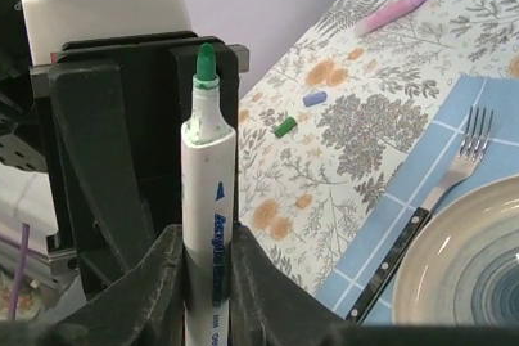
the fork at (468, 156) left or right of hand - right
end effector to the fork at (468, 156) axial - 20.4 cm
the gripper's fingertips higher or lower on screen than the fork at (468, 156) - lower
